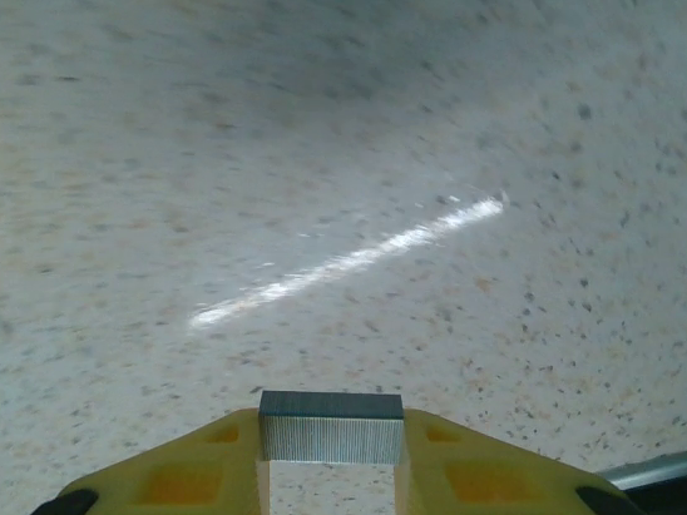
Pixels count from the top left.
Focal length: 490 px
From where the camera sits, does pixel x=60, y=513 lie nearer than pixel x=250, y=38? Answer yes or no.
yes
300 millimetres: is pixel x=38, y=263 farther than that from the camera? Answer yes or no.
no
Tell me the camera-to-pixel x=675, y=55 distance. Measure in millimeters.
133
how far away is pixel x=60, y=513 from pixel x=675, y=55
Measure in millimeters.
167
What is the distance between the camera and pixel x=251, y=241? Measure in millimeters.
162
